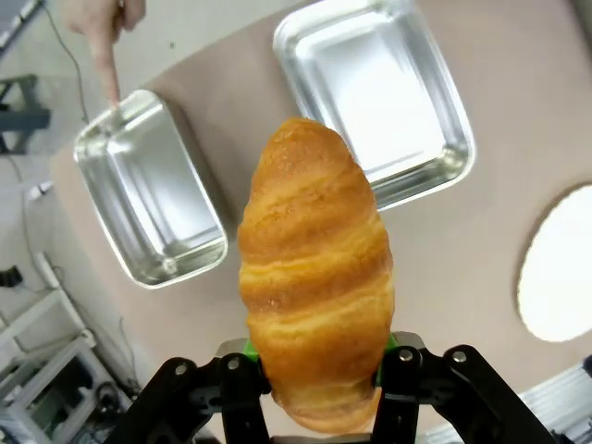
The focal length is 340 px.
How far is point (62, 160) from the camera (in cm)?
35.9
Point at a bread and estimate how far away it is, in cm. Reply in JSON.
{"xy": [315, 279], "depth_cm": 9.9}
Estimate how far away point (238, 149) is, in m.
0.33
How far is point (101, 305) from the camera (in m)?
1.51
